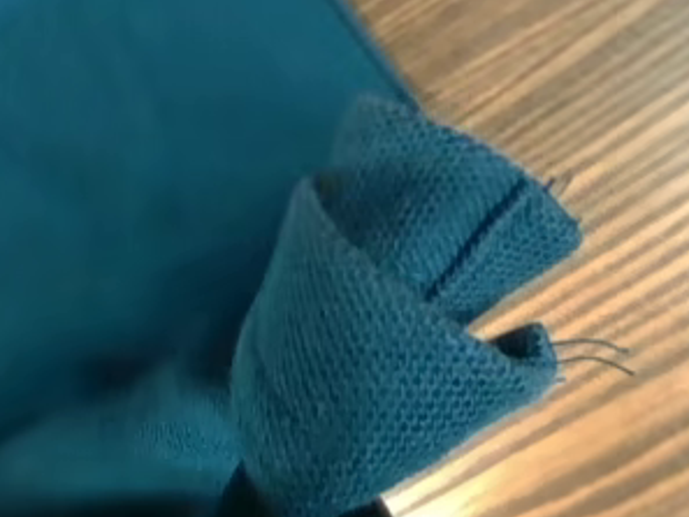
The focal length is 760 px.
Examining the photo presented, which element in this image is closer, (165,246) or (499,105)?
(499,105)

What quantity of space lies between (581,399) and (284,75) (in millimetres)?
144

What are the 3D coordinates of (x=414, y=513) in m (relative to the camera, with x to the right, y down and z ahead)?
(0.024, 0.090, 0.275)

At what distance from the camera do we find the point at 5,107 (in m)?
0.231

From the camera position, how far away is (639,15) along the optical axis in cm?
21.3

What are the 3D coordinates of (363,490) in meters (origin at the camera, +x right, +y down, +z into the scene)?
(0.002, 0.023, 0.079)

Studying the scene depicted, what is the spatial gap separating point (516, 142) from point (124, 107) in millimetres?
121

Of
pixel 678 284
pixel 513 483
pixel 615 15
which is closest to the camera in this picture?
pixel 615 15

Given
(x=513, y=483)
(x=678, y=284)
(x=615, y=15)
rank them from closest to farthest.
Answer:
(x=615, y=15), (x=678, y=284), (x=513, y=483)

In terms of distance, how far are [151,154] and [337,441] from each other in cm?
17.1

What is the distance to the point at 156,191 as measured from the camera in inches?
9.37

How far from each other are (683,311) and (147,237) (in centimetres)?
17.3

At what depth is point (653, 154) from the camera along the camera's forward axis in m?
0.226

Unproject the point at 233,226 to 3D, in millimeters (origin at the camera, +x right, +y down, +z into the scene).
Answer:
(-36, -11, 241)

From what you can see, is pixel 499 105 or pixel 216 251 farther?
pixel 216 251

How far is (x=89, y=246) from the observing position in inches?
9.69

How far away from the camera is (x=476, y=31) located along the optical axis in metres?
0.217

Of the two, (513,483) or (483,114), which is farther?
(513,483)

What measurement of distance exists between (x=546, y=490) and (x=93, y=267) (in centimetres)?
17.2

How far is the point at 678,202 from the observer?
23.1 cm

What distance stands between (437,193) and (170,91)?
6.13 inches

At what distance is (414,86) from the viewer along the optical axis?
0.223 m

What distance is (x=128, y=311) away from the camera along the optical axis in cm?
25.4
